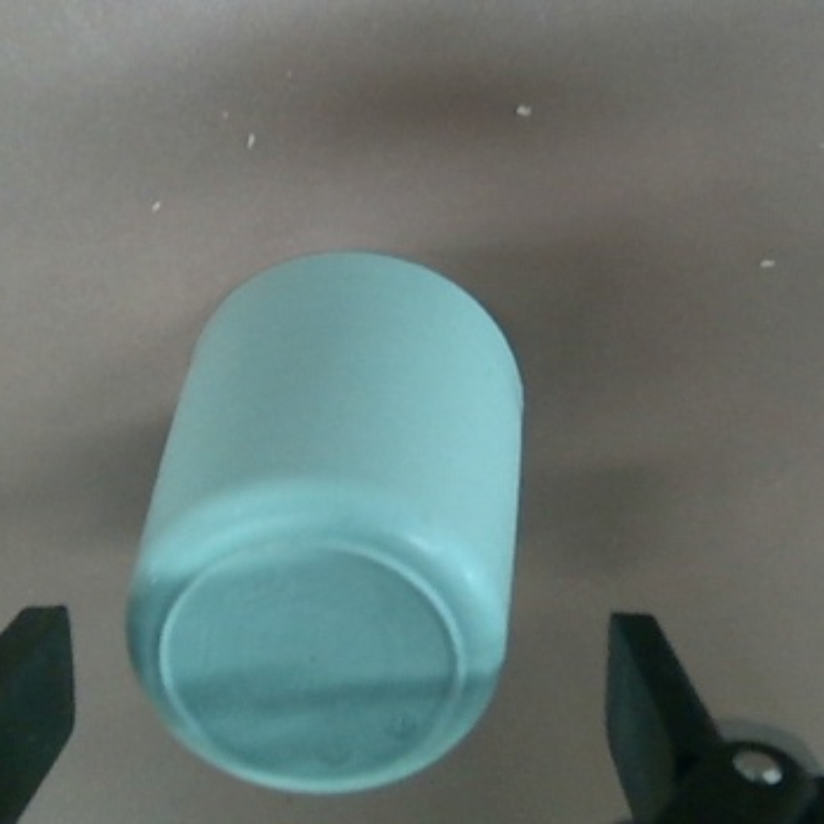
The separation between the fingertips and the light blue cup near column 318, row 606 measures 4 centimetres.
